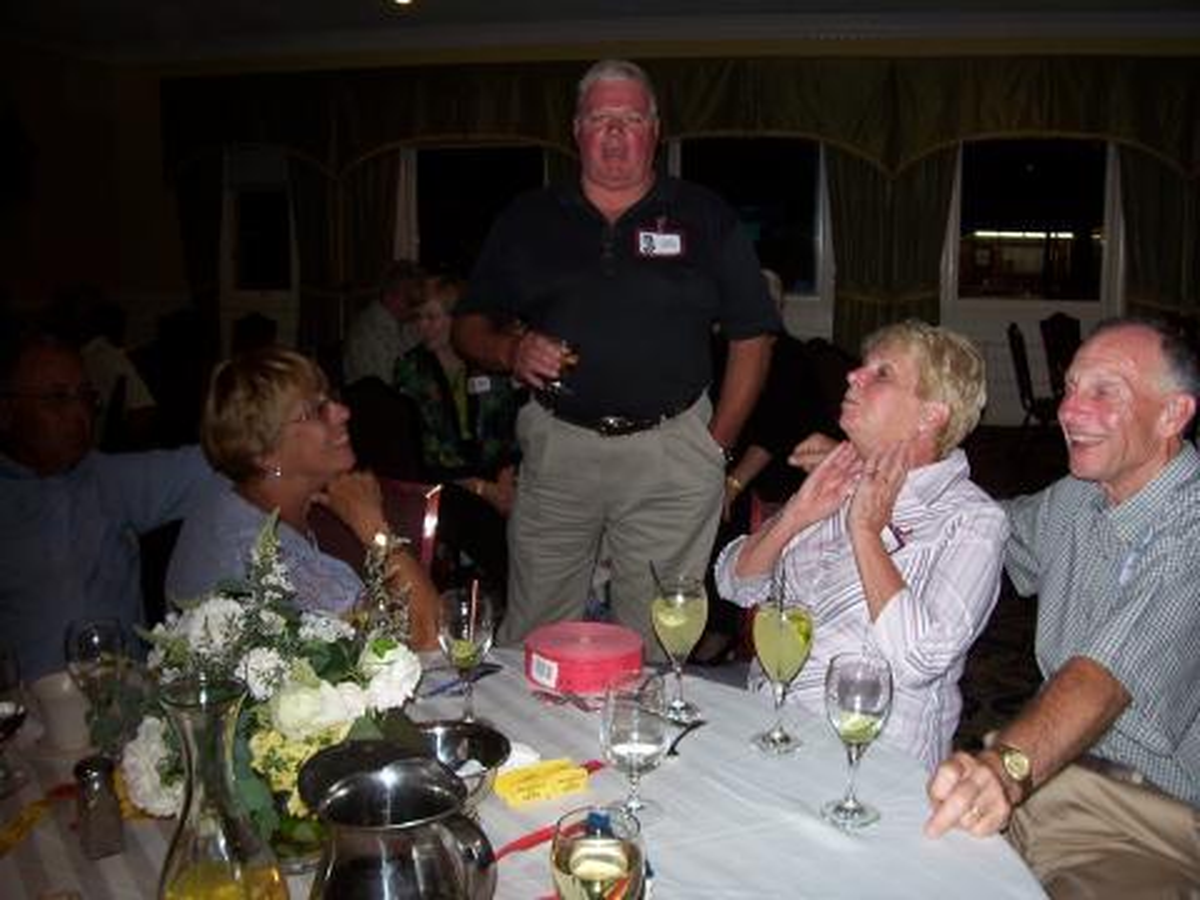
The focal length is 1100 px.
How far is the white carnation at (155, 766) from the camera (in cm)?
121.8
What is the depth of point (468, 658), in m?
1.65
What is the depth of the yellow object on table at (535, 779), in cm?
140.5
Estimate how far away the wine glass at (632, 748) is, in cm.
134.9
